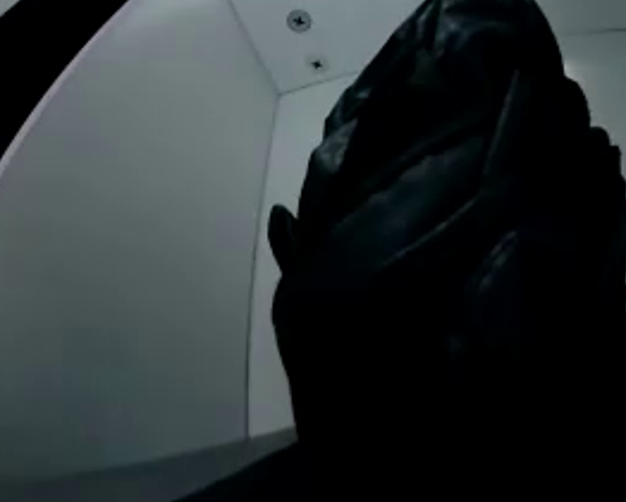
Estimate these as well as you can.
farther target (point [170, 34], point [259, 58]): Point [259, 58]
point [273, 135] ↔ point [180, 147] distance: 3 in
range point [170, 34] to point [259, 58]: 3 in
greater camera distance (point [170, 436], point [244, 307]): Point [244, 307]
